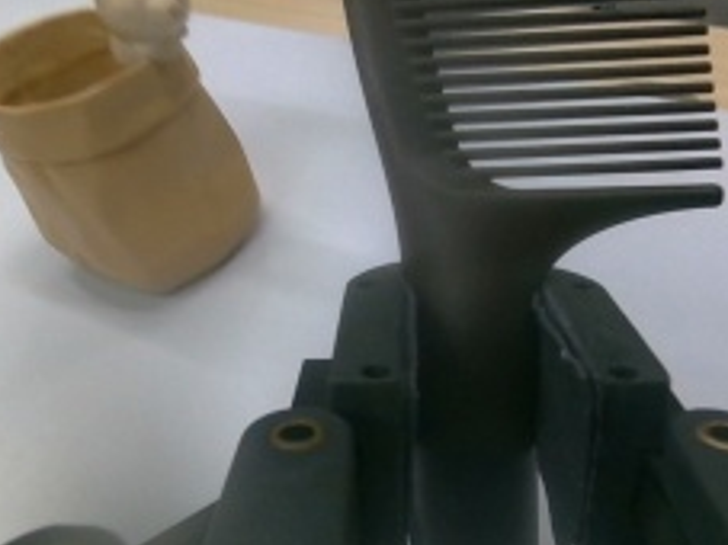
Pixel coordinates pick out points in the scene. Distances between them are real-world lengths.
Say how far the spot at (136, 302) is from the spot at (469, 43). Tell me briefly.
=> Somewhere around 0.201 m.
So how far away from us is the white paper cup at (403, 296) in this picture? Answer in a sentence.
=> I can't answer that: there isn't a white paper cup in the photo.
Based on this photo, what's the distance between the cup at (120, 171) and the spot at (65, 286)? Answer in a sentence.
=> The distance is about 0.072 m.
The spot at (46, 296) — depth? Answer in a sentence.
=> It's roughly 0.268 m from the lens.
